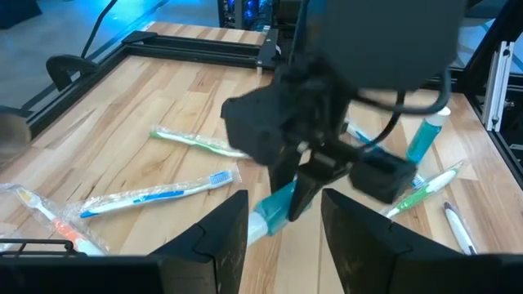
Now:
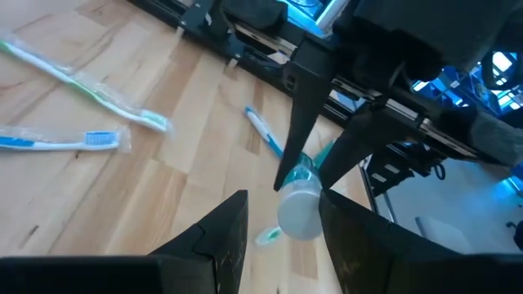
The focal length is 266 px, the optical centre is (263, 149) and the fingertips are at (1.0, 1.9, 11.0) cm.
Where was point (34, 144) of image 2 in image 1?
[184, 192]
